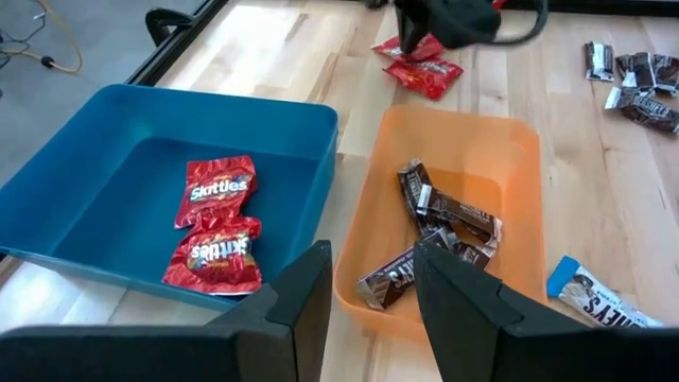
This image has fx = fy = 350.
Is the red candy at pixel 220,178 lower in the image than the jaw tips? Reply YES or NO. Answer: NO.
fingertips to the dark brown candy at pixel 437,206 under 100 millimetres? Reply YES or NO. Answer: NO.
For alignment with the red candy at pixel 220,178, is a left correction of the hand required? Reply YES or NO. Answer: YES.
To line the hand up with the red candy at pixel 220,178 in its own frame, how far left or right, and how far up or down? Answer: Left by 130 millimetres, down by 44 millimetres.
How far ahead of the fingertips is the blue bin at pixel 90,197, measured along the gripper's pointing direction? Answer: 225 millimetres.
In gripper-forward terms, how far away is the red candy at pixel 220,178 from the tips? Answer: 223 millimetres.
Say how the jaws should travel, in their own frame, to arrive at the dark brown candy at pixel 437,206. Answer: Right by 69 millimetres, down by 53 millimetres, forward by 173 millimetres.
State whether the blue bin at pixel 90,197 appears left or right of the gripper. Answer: Left.
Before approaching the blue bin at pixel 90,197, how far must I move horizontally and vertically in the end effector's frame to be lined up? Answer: Left by 266 millimetres, down by 65 millimetres.
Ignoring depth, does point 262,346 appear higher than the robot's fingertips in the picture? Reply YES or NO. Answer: NO.
